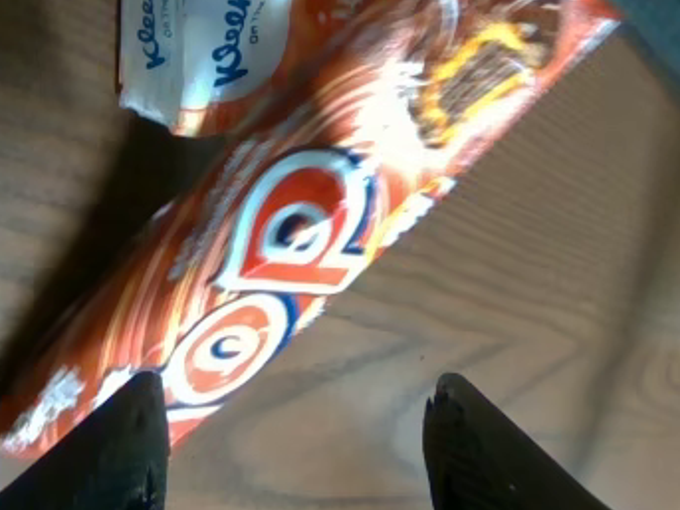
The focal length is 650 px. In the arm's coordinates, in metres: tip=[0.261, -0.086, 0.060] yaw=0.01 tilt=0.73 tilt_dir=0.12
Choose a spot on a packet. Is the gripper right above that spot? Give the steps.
Packet: at (482, 20)
Going straight down, the gripper lands at: (104, 262)
Gap right in the picture ≈ 0.064 m
Gap up in the picture ≈ 0.049 m
Picture right, in the arm's axes = (cos(yaw), sin(yaw)) = (cos(0.01), sin(0.01)) = (1.000, 0.010)
Picture up, in the arm's axes = (-sin(yaw), cos(yaw)) = (-0.010, 1.000)
Move = gap right × picture right + gap up × picture up = 0.064 × (1.000, 0.010) + 0.049 × (-0.010, 1.000) = (0.064, 0.050) m
New position = tip + move = (0.261, -0.086) + (0.064, 0.050) = (0.325, -0.036) m
Distance to move = √(0.064² + 0.050²) = 0.081 m
Lined up (within 0.02 m)? 0.081 ≥ 0.02, so no
